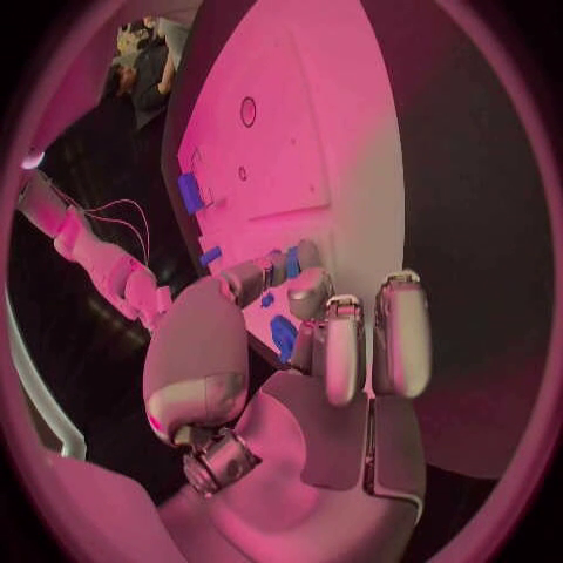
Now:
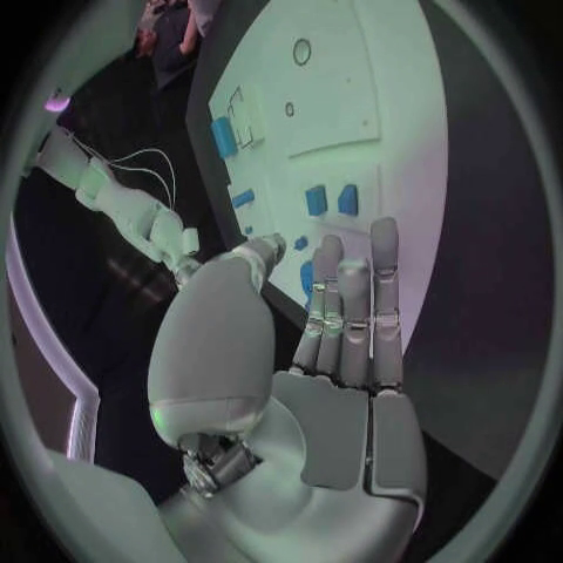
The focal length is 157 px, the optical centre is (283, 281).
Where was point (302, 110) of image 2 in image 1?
[253, 175]
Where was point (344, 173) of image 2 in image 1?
[299, 238]
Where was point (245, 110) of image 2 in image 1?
[206, 171]
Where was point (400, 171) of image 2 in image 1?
[354, 235]
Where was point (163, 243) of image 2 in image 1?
[137, 301]
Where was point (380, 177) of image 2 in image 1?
[334, 242]
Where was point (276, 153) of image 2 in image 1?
[236, 214]
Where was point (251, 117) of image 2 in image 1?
[211, 179]
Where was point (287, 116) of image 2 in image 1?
[241, 180]
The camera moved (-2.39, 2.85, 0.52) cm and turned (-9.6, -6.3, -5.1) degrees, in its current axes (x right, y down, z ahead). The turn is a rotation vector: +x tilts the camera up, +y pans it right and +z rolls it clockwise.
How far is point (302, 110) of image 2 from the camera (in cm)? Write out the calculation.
Same point in image 1: (253, 175)
Lens distortion: too large to triangulate
Estimated depth ≈ 11.9 cm
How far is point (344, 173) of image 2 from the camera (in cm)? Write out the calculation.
Same point in image 1: (299, 238)
Lens distortion: too large to triangulate
Estimated depth ≈ 12.6 cm
